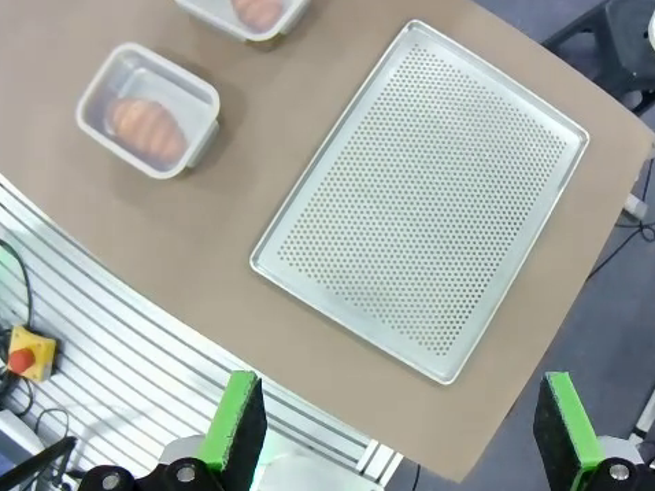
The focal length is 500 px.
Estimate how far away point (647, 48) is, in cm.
119.9
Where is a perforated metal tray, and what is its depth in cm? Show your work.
Pixel: (425, 195)
Opposite edges: (346, 327), (502, 74)
Apparent size = sqrt((502 - 346)**2 + (327 - 74)**2) = 297 px
True size ~ 40.7 cm
Distance from the camera = focal length * true size / apparent size = 500 * 40.7 / 297 = 68.5 cm
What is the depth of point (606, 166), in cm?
67.9
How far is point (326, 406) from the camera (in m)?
0.621
